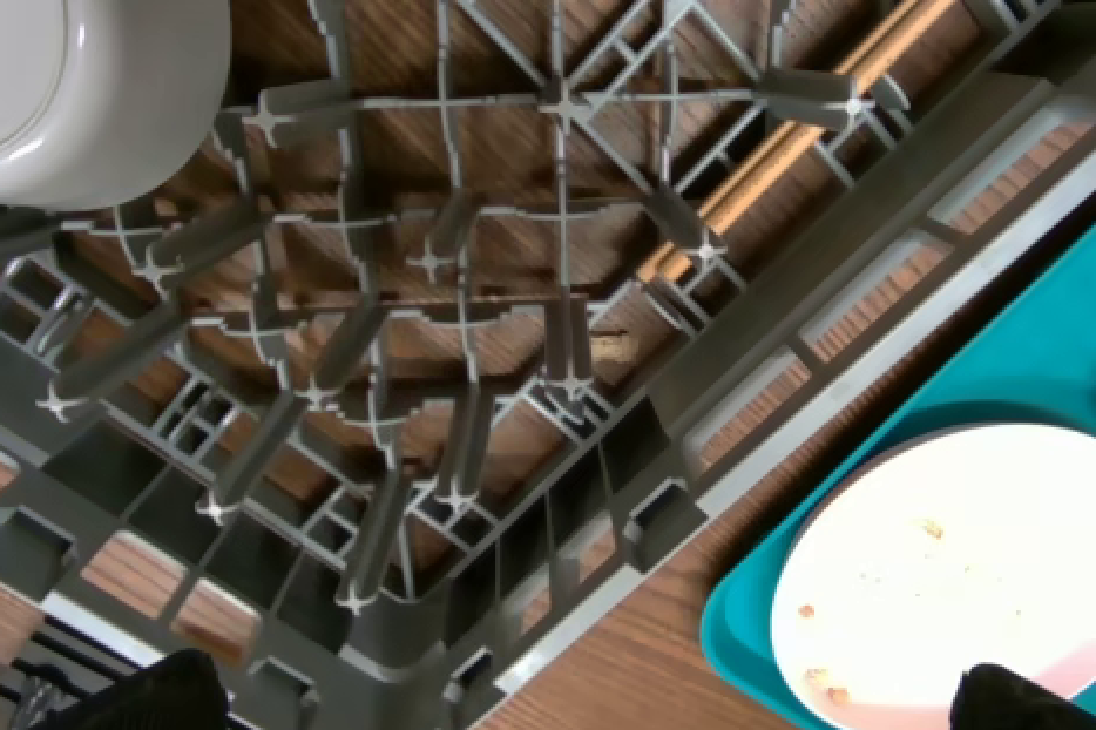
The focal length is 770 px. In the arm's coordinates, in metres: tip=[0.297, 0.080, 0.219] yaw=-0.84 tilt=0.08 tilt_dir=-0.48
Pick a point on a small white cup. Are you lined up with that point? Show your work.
Small white cup: pixel (38, 83)
Spot straight below the gripper: (550, 274)
Gap right in the image ≈ -0.121 m
Gap up in the image ≈ 0.068 m
Image right, in the arm's axes = (cos(yaw), sin(yaw)) = (cos(-0.84), sin(-0.84)) = (0.667, -0.745)
Image up, in the arm's axes = (-sin(yaw), cos(yaw)) = (0.745, 0.667)
Move = gap right × image right + gap up × image up = -0.121 × (0.667, -0.745) + 0.068 × (0.745, 0.667) = (-0.030, 0.136) m
New position = tip + move = (0.297, 0.080) + (-0.030, 0.136) = (0.267, 0.216) m
Length of the move = √((-0.030)² + 0.136²) = 0.139 m
Lined up (within 0.02 m)? 0.139 ≥ 0.02, so no
